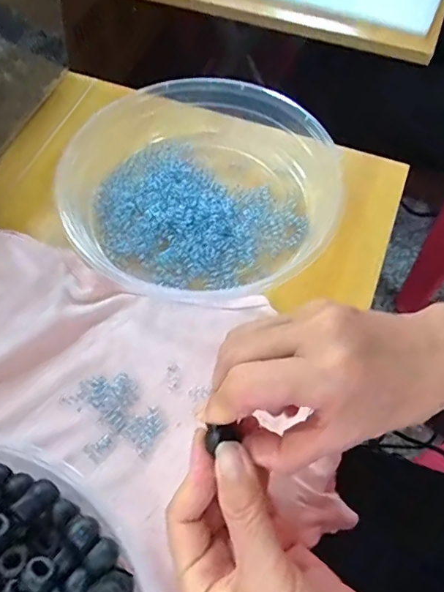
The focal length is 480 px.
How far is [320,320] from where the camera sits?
0.21m

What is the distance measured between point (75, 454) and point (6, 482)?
0.04m

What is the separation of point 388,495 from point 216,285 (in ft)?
0.78

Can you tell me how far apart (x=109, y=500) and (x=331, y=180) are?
0.27 metres

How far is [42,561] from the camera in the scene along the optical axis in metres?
0.24

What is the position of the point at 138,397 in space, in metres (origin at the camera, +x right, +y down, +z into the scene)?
(-0.053, 0.065, 0.308)

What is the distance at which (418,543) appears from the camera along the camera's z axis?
39.2cm

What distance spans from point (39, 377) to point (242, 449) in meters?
0.15

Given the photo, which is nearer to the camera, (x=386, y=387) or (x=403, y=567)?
(x=386, y=387)

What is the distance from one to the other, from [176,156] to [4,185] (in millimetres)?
152

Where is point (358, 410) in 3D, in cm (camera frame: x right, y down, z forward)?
(6.1, 5.1, 21.7)

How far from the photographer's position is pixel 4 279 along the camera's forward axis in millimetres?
342

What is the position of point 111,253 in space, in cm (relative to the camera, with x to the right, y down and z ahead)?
(-8.2, -3.2, 35.8)

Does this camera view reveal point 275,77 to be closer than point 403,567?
No

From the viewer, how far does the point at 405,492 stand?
1.341 ft

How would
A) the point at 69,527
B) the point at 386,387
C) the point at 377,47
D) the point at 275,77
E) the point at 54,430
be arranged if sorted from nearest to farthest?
the point at 386,387 < the point at 69,527 < the point at 54,430 < the point at 377,47 < the point at 275,77

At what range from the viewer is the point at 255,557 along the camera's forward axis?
0.22 m

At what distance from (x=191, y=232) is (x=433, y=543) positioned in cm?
31.2

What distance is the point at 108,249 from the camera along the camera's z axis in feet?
1.17

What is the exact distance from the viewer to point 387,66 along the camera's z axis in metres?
0.59

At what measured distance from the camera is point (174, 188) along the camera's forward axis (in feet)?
1.21

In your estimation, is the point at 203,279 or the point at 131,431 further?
the point at 203,279

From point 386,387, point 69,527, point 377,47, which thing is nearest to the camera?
point 386,387
